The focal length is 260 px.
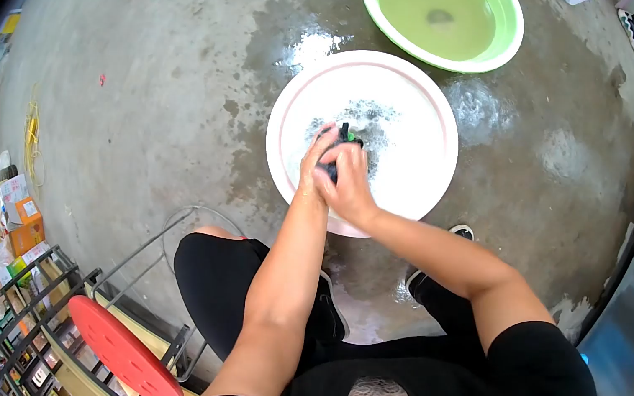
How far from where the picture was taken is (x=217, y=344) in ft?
1.20

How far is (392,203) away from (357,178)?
6.35 inches

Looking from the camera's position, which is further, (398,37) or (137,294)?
(137,294)

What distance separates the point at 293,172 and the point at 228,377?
1.278ft

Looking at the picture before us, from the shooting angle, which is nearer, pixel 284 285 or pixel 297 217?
pixel 284 285

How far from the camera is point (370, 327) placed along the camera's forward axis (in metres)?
0.73

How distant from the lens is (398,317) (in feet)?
2.33

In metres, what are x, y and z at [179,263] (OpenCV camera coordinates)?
(-0.229, 0.100, 0.369)

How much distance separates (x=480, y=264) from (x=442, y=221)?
327 millimetres

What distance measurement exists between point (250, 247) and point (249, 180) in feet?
0.91

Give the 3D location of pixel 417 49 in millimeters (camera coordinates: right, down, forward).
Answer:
(172, -275, 385)

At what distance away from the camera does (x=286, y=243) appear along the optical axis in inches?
14.49

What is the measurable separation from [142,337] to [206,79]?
3.144 feet

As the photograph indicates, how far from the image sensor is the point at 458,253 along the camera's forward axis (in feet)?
0.99

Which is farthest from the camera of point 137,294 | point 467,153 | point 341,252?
point 137,294

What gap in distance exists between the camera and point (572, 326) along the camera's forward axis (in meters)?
0.63

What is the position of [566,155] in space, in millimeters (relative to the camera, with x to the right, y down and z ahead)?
(706, -148, 467)

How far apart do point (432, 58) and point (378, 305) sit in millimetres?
660

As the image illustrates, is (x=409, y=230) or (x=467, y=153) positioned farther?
(x=467, y=153)

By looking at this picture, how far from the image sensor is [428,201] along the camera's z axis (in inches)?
18.18

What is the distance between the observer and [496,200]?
0.55 m

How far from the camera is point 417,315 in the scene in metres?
0.70

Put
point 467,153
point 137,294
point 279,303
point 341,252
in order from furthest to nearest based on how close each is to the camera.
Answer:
point 137,294 > point 341,252 > point 467,153 > point 279,303
